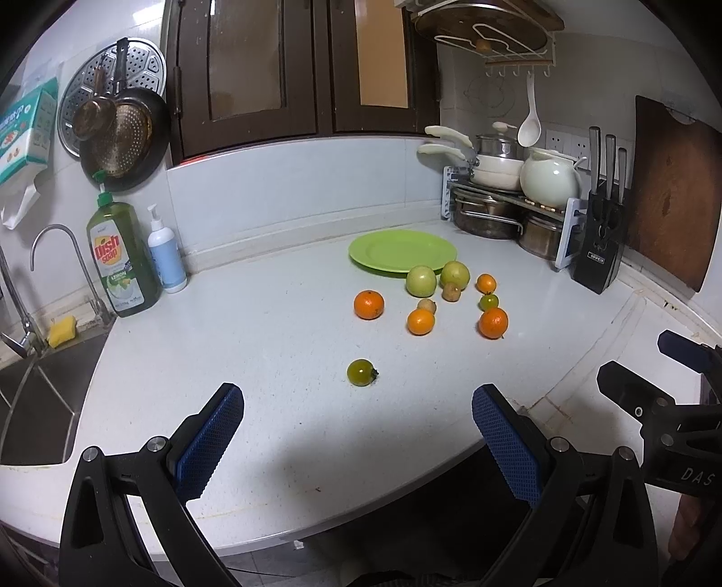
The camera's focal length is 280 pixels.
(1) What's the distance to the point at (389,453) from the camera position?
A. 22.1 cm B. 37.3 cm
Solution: A
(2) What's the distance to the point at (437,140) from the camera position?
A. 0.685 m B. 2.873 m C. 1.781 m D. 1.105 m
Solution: A
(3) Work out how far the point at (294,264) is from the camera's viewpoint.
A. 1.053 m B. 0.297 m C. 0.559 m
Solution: C
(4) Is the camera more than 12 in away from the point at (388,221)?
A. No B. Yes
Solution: B
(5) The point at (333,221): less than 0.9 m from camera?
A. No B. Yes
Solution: B
